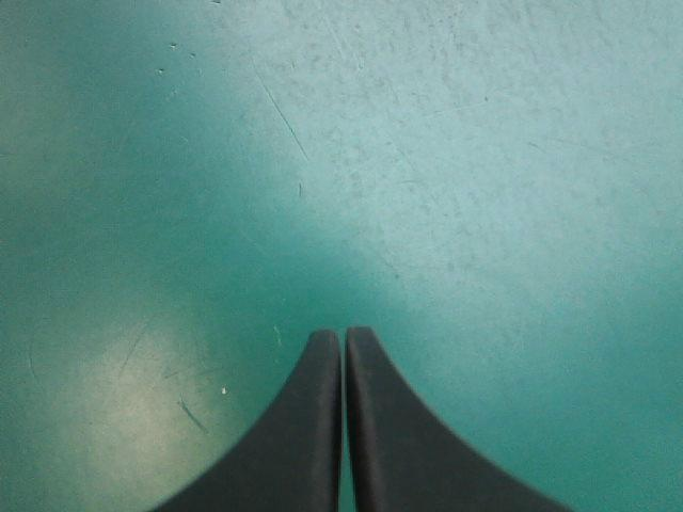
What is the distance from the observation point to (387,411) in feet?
0.269

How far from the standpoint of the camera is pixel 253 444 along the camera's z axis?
0.243 ft

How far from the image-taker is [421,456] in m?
0.070

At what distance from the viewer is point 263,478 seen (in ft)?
0.213

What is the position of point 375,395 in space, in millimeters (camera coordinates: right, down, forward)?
(6, 27, 87)

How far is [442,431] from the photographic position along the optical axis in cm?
7.6

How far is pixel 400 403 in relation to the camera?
8.4 cm

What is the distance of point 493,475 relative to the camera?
0.065 m

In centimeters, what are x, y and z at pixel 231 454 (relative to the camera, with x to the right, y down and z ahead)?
(-1.4, 3.1, 7.2)

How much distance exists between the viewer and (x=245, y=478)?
6.5 cm

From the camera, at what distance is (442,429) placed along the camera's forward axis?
0.077 meters
